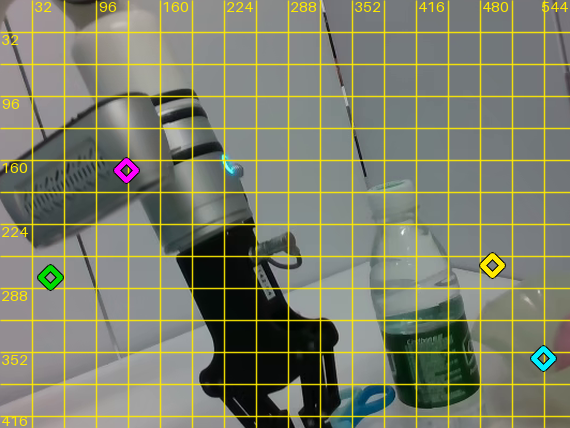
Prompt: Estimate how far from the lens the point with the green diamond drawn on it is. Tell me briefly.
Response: Depth: 81.0 cm.

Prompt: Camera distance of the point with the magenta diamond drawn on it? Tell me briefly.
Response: 31.6 cm, roughly.

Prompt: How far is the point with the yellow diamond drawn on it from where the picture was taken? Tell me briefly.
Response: 74.5 cm.

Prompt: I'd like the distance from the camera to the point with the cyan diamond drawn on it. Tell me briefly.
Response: 48.5 cm, roughly.

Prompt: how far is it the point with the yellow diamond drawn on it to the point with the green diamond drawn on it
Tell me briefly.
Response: roughly 53.0 cm

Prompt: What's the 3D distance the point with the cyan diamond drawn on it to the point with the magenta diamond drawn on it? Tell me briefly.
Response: Around 34.4 cm.

